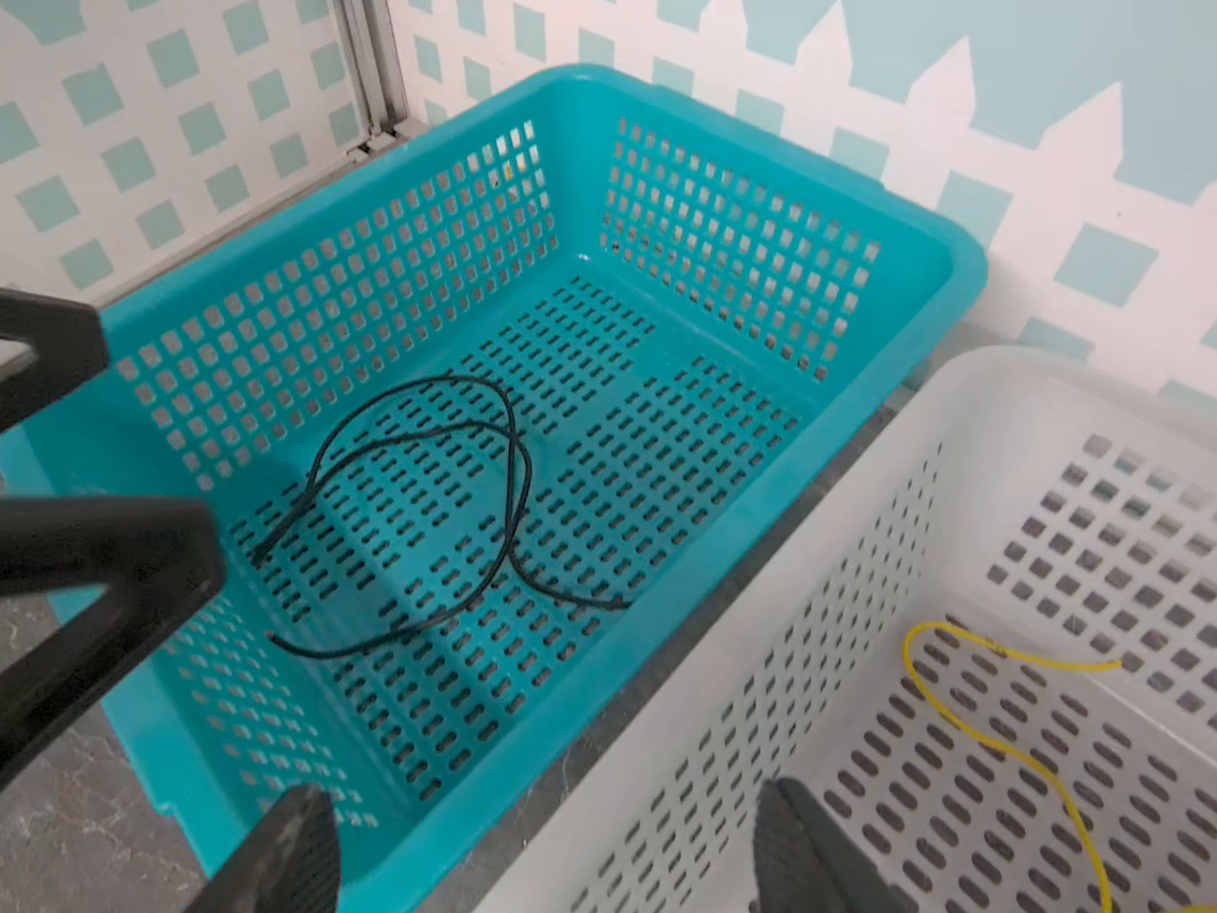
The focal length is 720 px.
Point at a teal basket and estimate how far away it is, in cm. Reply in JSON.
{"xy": [695, 292], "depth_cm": 42.2}
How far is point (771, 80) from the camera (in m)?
0.385
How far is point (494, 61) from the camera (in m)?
0.533
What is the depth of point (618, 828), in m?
0.183
